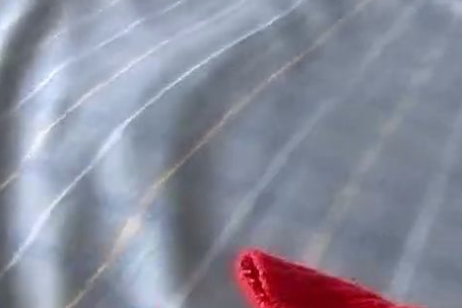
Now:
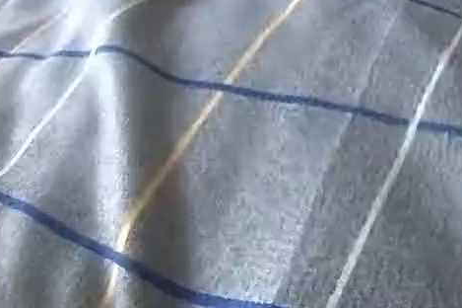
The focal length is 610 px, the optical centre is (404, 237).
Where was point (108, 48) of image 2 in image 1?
out of view
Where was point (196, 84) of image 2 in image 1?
out of view
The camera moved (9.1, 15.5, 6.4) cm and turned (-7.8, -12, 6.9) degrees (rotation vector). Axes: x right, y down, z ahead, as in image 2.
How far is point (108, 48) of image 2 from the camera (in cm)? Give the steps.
Same point in image 1: out of view, so can't triangulate
Estimated depth ~ 15.0 cm
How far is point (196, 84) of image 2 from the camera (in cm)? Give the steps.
Same point in image 1: out of view, so can't triangulate
Estimated depth ~ 14.0 cm
